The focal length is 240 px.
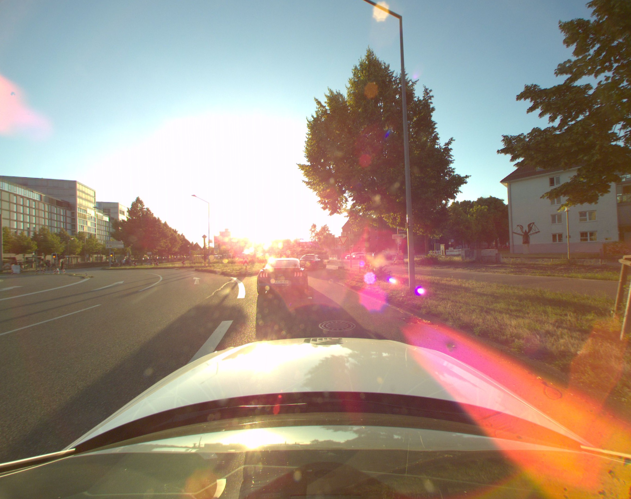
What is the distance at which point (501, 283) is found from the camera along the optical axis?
8715 millimetres

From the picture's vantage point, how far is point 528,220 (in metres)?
36.0

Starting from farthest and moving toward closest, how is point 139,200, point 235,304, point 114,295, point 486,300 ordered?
1. point 139,200
2. point 114,295
3. point 235,304
4. point 486,300

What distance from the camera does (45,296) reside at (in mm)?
9487

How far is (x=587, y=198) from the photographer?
14.3ft

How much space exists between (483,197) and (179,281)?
88716 millimetres

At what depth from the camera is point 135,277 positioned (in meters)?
18.3

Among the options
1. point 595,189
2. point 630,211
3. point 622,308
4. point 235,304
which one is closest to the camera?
point 622,308

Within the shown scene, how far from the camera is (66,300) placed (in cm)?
844

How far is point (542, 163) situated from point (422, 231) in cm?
1988

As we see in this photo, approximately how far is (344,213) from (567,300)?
12.0m

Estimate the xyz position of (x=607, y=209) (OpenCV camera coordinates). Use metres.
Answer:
(36.93, -4.87, 30.29)

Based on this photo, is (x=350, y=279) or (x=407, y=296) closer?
(x=407, y=296)

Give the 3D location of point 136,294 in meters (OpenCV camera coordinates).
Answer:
(-7.43, 1.85, 9.56)

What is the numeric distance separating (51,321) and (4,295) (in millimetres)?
8056

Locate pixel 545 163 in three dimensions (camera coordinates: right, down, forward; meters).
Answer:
(4.03, -1.50, 4.22)

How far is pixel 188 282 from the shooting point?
1339cm

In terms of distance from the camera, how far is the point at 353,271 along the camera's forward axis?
17.5m

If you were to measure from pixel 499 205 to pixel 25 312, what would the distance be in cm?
9147

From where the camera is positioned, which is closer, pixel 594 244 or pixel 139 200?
pixel 594 244

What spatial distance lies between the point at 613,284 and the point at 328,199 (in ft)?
35.9

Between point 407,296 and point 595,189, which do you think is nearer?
point 595,189

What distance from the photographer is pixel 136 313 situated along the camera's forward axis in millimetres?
6397
